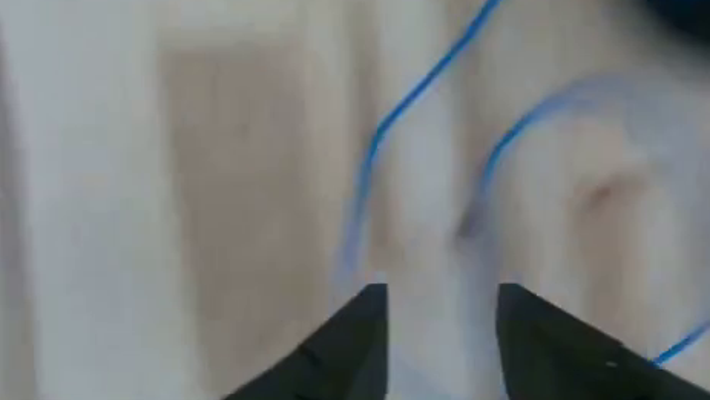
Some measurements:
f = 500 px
Prompt: nearer the camera? pixel (264, 143) or pixel (296, 367)
Response: Pretty sure it's pixel (296, 367).

Prompt: Does the gap between the lens and pixel (393, 167) exceed 33 centimeters?
Response: No.

Prompt: I want to know how far pixel (9, 72) is from the camera.
Response: Estimated at 16.5 centimeters.

Prompt: Along the viewing direction, how far away is pixel (684, 114)?
Response: 16.6 centimeters, roughly.

Prompt: Give me the range from the camera to pixel (117, 368).
Response: I'd say 16.7 centimeters.

Prompt: Work out how far pixel (539, 232) is from the camera's viewpoint.
Response: The camera is 16.6 centimeters from pixel (539, 232).

